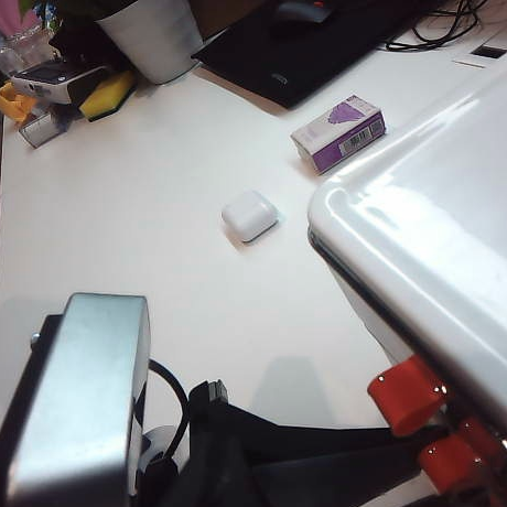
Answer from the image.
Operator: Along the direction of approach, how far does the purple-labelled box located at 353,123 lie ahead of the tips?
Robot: About 0.384 m
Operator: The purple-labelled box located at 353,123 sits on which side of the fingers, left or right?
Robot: Right
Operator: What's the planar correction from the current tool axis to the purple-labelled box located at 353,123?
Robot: 0.077 m right, 0.046 m down
